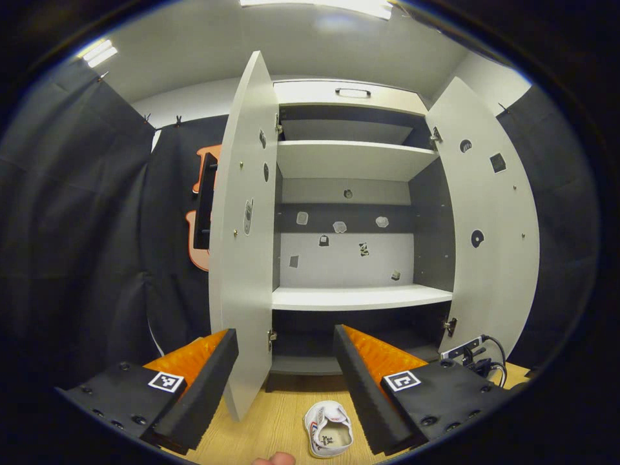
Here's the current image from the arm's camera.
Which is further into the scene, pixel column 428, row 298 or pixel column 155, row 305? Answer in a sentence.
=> Pixel column 155, row 305 is deeper.
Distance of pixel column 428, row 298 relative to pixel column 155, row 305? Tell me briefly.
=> Approximately 119.3 cm.
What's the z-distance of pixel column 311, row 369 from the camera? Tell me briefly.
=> Around 40.7 cm.
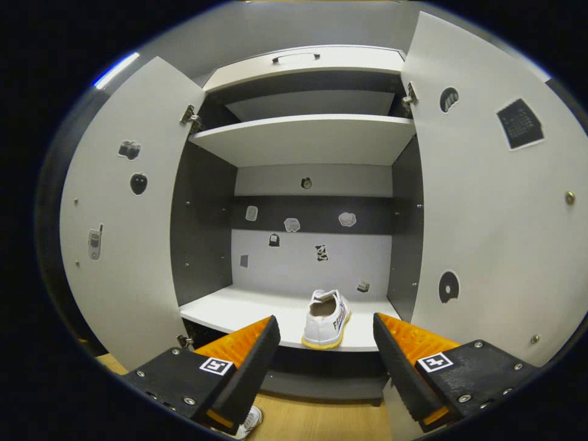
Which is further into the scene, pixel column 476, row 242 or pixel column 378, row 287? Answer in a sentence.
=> Pixel column 378, row 287 is deeper.
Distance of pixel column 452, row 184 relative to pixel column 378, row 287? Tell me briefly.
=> Approximately 44.1 cm.
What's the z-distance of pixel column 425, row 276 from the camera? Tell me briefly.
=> Around 21.3 cm.
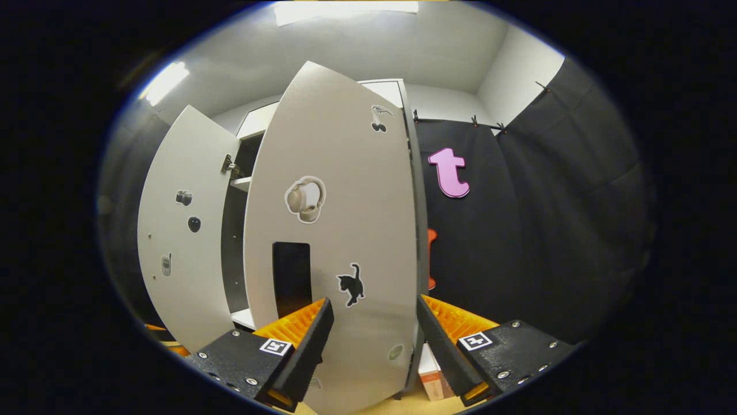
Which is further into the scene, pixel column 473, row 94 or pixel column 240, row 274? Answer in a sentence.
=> Pixel column 473, row 94 is deeper.
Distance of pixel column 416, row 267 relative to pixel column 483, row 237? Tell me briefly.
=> Approximately 65.0 cm.
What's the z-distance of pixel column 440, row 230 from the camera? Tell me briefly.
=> Around 81.7 cm.
